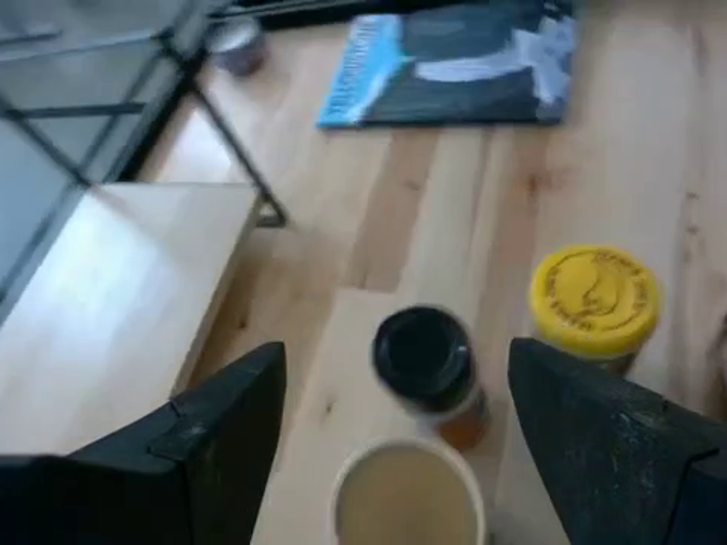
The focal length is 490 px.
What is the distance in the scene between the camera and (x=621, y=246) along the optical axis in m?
0.33

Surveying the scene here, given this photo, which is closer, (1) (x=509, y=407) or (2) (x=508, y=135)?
(1) (x=509, y=407)

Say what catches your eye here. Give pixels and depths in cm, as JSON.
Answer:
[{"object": "dark-lidded jar", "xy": [423, 359], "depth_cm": 21.7}, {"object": "tan-lidded jar", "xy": [408, 492], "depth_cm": 18.8}]

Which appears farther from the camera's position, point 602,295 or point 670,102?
point 670,102

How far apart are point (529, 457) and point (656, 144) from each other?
243 millimetres

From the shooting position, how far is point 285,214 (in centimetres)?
42.5

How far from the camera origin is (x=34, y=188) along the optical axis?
232.1 cm

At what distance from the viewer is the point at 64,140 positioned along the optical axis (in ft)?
8.03

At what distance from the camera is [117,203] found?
433mm

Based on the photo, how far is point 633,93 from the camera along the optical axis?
38.8 cm

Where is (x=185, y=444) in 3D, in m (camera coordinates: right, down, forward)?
(-0.023, 0.022, 0.061)

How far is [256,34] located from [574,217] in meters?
0.41

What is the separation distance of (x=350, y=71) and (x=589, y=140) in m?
0.24

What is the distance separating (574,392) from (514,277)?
26.6cm

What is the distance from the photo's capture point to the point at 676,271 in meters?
0.31

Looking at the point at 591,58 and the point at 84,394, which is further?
the point at 591,58

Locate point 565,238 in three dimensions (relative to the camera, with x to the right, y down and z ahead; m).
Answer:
(0.138, -0.023, 0.341)

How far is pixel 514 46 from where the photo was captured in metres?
0.44
